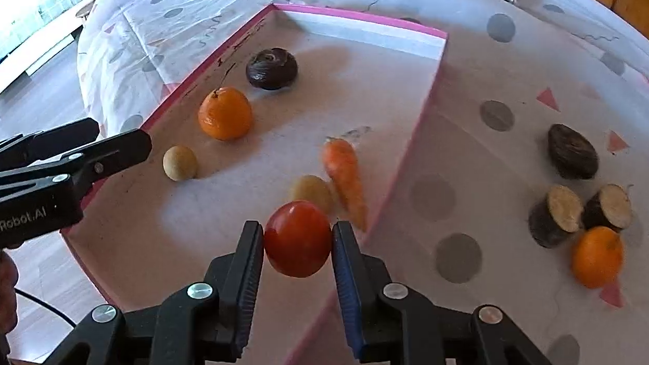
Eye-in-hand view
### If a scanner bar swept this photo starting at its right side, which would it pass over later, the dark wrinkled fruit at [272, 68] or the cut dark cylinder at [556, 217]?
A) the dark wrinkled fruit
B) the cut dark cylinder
A)

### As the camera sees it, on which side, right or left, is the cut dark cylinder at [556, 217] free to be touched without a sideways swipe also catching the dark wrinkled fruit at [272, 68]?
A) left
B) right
B)

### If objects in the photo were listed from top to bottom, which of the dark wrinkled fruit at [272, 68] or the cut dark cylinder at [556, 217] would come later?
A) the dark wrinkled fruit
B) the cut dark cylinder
B)

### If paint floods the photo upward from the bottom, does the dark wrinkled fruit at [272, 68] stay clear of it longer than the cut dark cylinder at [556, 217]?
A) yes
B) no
A)

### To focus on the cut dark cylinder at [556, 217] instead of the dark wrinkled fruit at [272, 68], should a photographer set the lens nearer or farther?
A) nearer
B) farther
A)

